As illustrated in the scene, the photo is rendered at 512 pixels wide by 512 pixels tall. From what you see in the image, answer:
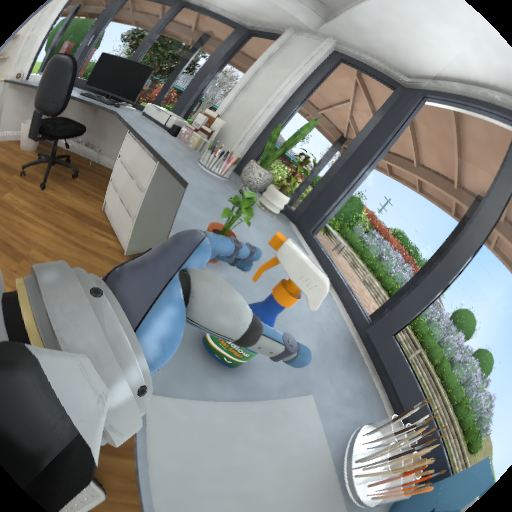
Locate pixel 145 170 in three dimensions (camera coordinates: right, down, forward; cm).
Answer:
(-62.7, -48.5, 93.7)

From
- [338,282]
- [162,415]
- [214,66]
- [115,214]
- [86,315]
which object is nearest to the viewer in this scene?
[86,315]

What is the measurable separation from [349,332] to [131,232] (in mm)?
1304

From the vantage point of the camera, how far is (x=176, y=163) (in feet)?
2.872

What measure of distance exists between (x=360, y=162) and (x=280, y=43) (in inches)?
52.35

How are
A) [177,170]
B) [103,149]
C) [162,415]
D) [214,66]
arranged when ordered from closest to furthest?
[162,415] → [177,170] → [214,66] → [103,149]

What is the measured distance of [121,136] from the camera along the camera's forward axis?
1.577 meters

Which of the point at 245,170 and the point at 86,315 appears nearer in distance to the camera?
the point at 86,315

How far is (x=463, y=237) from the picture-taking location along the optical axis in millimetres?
429

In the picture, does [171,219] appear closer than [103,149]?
Yes

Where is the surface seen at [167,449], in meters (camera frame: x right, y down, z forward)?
(-0.107, 0.234, 0.141)

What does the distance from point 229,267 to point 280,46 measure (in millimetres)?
1932

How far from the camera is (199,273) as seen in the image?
0.082 m

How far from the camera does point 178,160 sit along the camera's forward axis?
36.58 inches

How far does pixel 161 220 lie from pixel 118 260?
1.341ft

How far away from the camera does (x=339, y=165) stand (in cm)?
116.6

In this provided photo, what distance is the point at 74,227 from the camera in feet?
3.254

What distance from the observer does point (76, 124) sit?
950 mm

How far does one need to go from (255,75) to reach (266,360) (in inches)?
76.22

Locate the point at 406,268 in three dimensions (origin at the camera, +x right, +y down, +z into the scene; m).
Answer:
(6.613, 0.549, 6.993)

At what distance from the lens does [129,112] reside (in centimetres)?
121.8

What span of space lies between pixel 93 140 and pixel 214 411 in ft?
8.913
